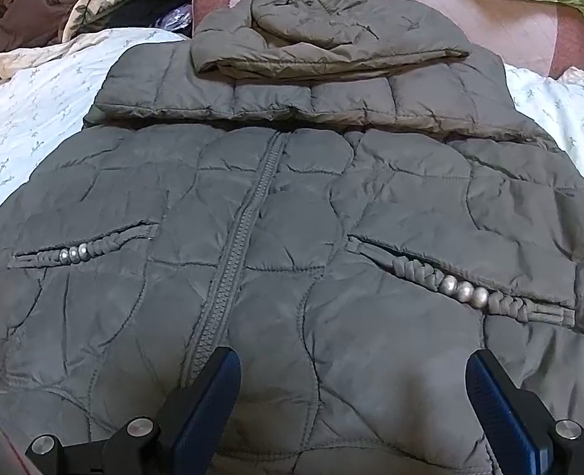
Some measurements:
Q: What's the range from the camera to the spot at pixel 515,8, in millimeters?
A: 512 mm
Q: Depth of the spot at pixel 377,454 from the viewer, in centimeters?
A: 13.1 cm
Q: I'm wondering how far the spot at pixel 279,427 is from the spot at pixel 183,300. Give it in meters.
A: 0.086 m
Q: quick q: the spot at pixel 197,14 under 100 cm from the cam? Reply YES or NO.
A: YES
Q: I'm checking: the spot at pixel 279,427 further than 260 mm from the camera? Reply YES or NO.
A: NO
